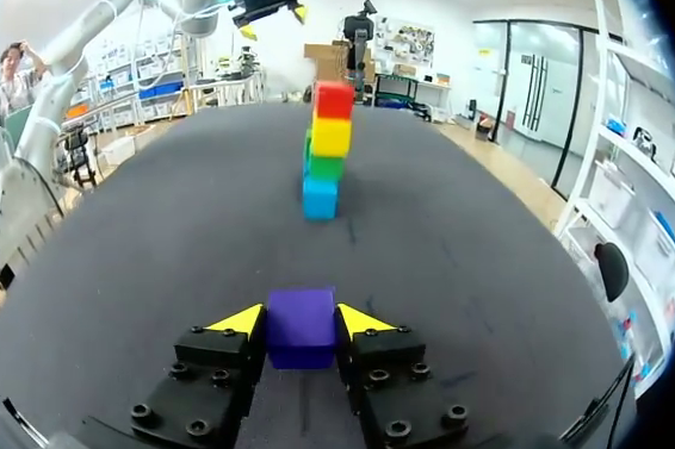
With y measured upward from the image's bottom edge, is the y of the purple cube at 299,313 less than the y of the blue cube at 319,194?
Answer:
yes
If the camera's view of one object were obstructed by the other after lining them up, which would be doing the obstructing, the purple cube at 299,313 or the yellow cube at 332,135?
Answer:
the purple cube
